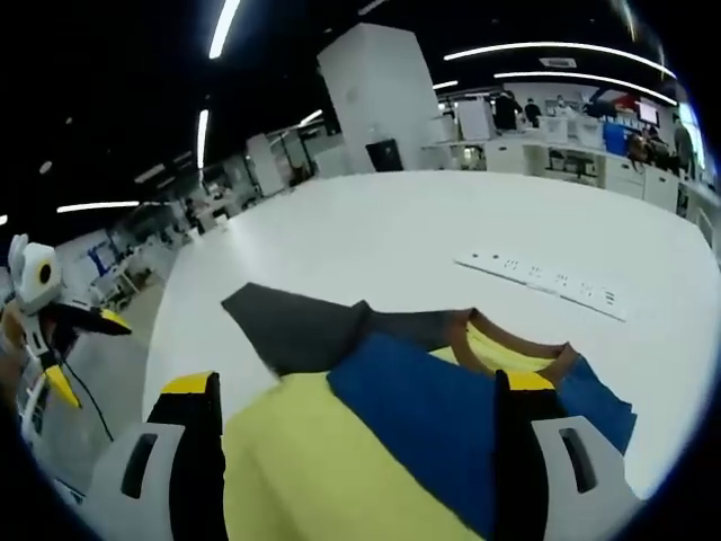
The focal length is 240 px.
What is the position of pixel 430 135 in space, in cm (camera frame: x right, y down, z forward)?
(79.0, -142.8, 215.7)

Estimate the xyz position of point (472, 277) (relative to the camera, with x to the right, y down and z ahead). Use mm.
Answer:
(165, 11, 310)

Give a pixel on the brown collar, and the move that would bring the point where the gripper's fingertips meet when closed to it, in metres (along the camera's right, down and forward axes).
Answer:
(507, 338), offset (0.145, 0.015, 0.076)

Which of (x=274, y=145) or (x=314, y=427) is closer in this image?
(x=314, y=427)

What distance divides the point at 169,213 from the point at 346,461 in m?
5.627

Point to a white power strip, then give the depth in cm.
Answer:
[541,276], 26.0 cm

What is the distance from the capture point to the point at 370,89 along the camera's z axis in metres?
2.273

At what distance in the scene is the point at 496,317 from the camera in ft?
0.784

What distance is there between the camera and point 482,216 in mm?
460

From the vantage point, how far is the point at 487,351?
0.664ft

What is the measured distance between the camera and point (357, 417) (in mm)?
188

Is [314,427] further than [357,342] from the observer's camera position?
No

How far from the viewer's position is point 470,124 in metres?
1.768

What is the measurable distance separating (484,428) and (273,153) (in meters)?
5.549

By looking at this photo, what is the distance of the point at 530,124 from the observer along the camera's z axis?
3407 mm

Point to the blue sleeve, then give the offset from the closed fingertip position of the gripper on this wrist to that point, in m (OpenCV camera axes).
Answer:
(439, 411), offset (0.060, 0.065, 0.040)

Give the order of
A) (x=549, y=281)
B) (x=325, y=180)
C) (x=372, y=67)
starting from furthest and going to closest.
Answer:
(x=372, y=67) → (x=325, y=180) → (x=549, y=281)

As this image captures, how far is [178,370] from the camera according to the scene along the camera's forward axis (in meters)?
0.301

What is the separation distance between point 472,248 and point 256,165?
17.392ft

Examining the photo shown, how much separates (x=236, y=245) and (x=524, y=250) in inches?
35.85
